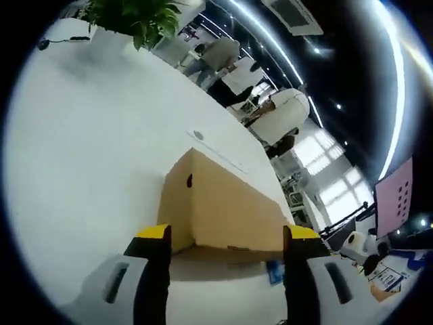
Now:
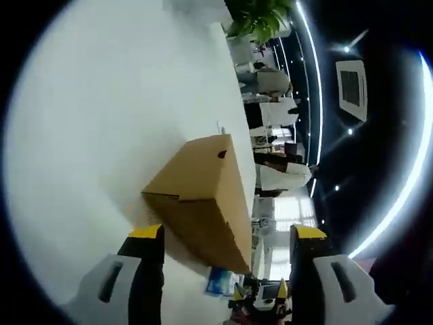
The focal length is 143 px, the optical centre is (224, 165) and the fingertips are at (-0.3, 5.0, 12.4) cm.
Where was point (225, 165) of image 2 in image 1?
[195, 191]
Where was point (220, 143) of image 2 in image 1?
[187, 167]
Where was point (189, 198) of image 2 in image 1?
[185, 246]
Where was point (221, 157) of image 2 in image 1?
[189, 185]
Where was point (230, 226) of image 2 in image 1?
[235, 246]
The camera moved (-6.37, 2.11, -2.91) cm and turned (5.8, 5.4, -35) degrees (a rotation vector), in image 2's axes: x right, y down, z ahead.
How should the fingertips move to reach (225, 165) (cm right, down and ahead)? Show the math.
In image 1: (195, 191)
Lens distortion: small
Without the rotation = (195, 191) rotated by (-5.8, -5.4, 35) degrees = (166, 180)
Shift in x = 166 - 225 = -59 px
Pixels from centre = 166 - 224 = -58 px
Depth = (focal length * move right - pixels from centre * move ahead) / shift = (143 * (-6.37) - (-58) * (-2.91)) / (-59) = (-910.91 - 168.78) / (-59) = -1079.69 / (-59) = 18.3 cm
Right of the camera = (x - centre x) * depth / focal length = (225 - 224) * 18.3 / 143 = 0.1 cm
Down from the camera = (y - centre y) * depth / focal length = (165 - 165) * 18.3 / 143 = 0.0 cm
Offset = (right, down, depth) - fingertips = (0.1, 0.0, 18.3) - (-0.3, 5.0, 12.4) = (0.4, -5.0, 5.9) cm
If I closed now, would that point be between the fingertips? no
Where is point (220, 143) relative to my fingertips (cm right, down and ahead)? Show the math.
In image 1: (187, 167)
Lens distortion: small
Without the rotation = (187, 167) rotated by (-5.8, -5.4, 35) degrees = (175, 155)
Shift in x = 175 - 220 = -45 px
Pixels from centre = 175 - 224 = -49 px
Depth = (focal length * move right - pixels from centre * move ahead) / shift = (143 * (-6.37) - (-49) * (-2.91)) / (-45) = (-910.91 - 142.59) / (-45) = -1053.5 / (-45) = 23.4 cm
Right of the camera = (x - centre x) * depth / focal length = (220 - 224) * 23.4 / 143 = -0.7 cm
Down from the camera = (y - centre y) * depth / focal length = (143 - 165) * 23.4 / 143 = -3.6 cm
Offset = (right, down, depth) - fingertips = (-0.7, -3.6, 23.4) - (-0.3, 5.0, 12.4) = (-0.4, -8.6, 11.0) cm
If I closed now, would that point be between the fingertips? no
